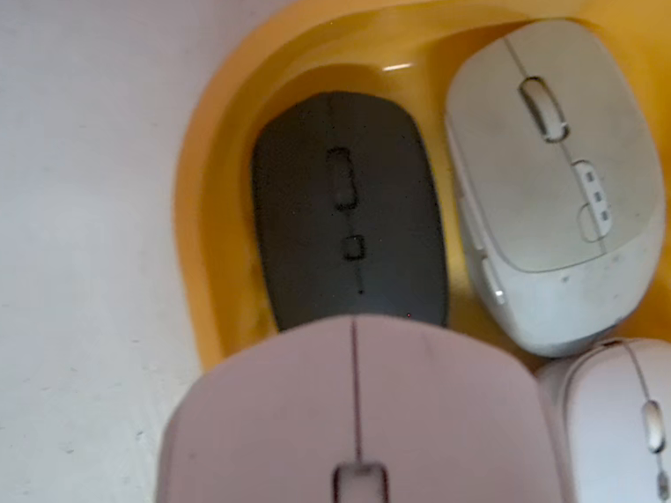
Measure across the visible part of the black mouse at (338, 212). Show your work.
Real size ≈ 5.6 cm
Opposite edges: (254, 221), (437, 203)
Apparent size = √((437 − 254)² + (221 − 203)²) = 184 px
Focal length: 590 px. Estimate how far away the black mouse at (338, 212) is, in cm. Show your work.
Depth = focal length × real size / apparent size = 590 × 5.6 / 184 = 18.0 cm
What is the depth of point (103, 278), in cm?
19.8
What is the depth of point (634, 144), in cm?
17.7
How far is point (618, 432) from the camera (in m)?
0.188
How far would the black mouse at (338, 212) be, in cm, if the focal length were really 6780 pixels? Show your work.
Depth = focal length × real size / apparent size = 6780 × 5.6 / 184 = 206.3 cm
